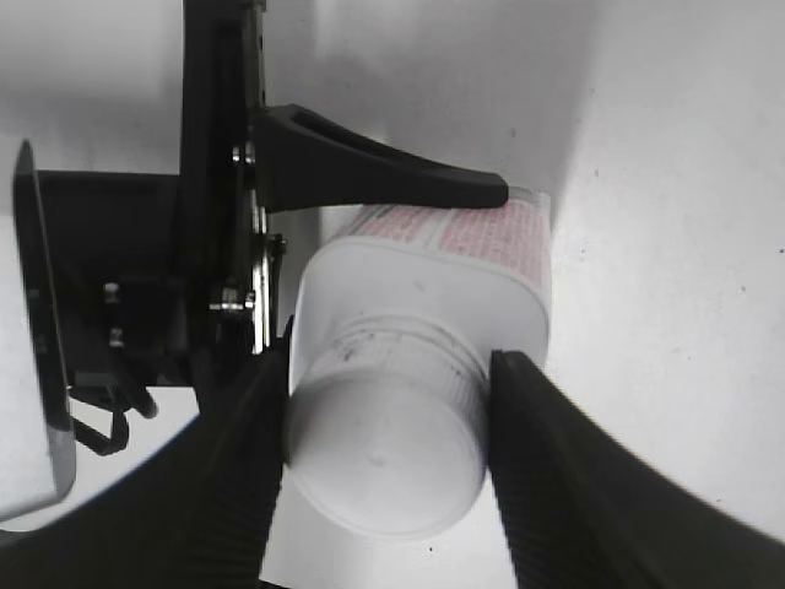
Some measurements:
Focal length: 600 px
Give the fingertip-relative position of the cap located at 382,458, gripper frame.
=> 0.2 centimetres left, 0.0 centimetres down and 1.7 centimetres back in the hand's frame.
